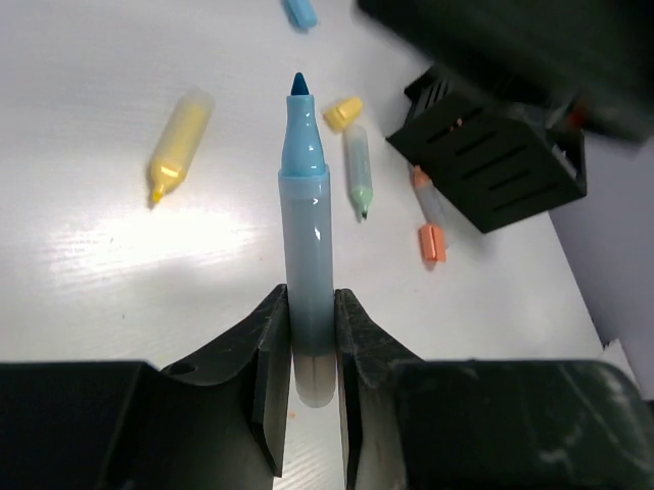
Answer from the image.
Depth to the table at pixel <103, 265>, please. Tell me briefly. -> The depth at the table at pixel <103, 265> is 0.238 m.
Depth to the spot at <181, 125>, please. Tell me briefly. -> The depth at the spot at <181, 125> is 0.289 m.
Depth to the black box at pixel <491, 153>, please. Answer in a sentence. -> The depth at the black box at pixel <491, 153> is 0.423 m.
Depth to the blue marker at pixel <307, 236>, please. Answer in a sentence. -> The depth at the blue marker at pixel <307, 236> is 0.110 m.
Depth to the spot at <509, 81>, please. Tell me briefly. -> The depth at the spot at <509, 81> is 0.174 m.
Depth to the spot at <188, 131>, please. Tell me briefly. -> The depth at the spot at <188, 131> is 0.290 m.
